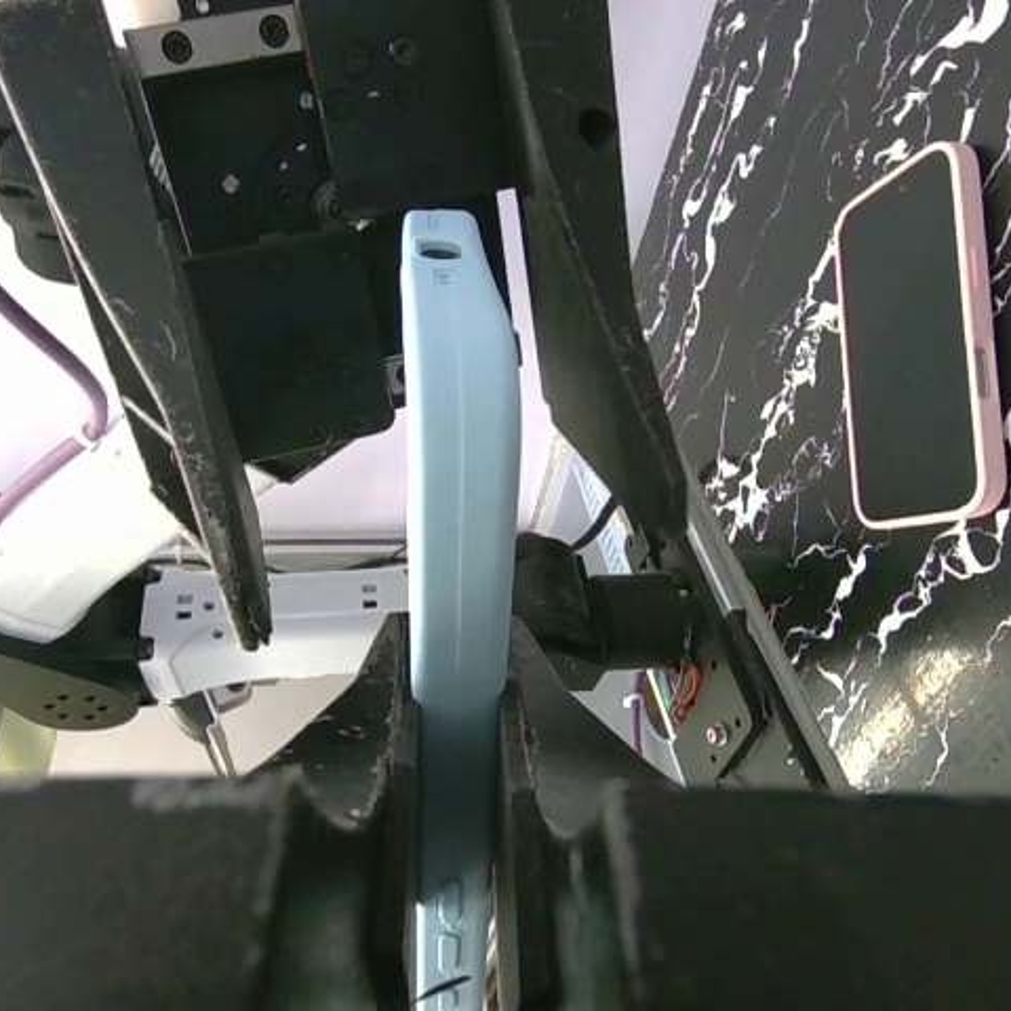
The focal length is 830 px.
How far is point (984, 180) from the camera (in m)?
0.317
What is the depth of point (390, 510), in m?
0.889
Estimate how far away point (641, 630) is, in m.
0.509
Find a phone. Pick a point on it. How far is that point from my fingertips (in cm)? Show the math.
Where the fingertips would meet: pixel (459, 622), depth ≈ 14.9 cm
Phone: pixel (913, 268), depth ≈ 33.9 cm
Forward = object depth − fingertip depth = 33.9 − 14.9 = 19.0 cm
Right of the fingertips ≈ 18.5 cm
Down from the fingertips ≈ -12.1 cm
Total distance = √(forward² + right² + down²) = √(19.0² + 18.5² + (-12.1)²) = 29.1 cm
